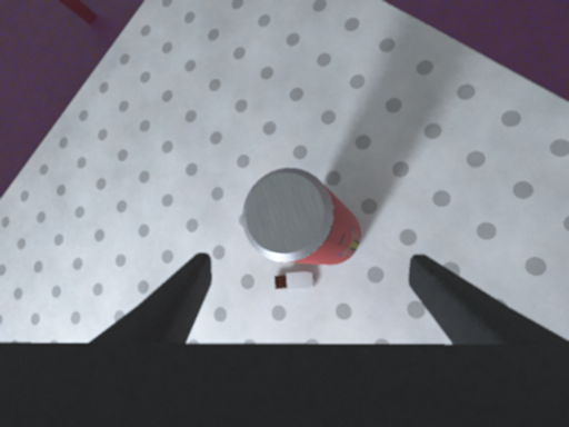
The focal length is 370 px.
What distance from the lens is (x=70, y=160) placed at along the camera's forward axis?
44.0cm

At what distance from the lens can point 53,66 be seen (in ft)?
5.246

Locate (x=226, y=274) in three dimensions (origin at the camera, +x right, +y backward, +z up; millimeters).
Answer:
(-56, -356, -58)

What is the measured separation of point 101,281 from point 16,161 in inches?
60.86

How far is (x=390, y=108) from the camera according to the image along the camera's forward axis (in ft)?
1.080

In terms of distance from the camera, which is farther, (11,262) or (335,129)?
(11,262)

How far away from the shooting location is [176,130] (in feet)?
1.307

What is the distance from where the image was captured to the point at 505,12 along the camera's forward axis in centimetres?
105.1

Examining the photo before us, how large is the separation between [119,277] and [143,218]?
2.65 inches

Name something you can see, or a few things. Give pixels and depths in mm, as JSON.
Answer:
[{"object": "USB stick", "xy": [295, 280], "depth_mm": 326}, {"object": "can", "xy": [299, 219], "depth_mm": 200}]

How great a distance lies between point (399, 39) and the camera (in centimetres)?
33.6

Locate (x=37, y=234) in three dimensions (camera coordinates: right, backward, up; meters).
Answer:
(-0.292, -0.440, -0.024)

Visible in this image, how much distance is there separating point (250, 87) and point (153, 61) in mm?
130

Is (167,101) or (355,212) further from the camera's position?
(167,101)

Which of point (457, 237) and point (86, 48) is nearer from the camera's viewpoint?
point (457, 237)

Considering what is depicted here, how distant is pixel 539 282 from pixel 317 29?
292 millimetres

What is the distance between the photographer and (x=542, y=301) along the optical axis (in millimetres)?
273

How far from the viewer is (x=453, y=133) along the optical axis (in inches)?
12.18
